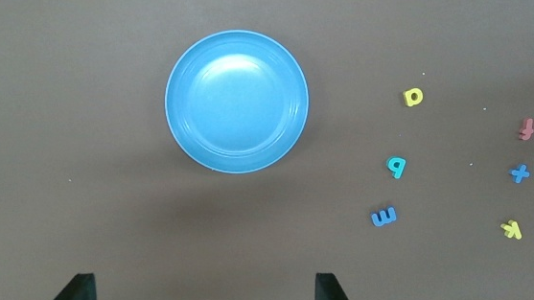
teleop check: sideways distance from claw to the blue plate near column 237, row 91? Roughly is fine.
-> right: 0.02 m
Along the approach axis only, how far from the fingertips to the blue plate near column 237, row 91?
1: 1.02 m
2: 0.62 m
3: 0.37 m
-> 3
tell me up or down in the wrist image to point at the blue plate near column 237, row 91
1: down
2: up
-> 2
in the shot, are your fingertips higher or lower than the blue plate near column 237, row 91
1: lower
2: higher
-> 1
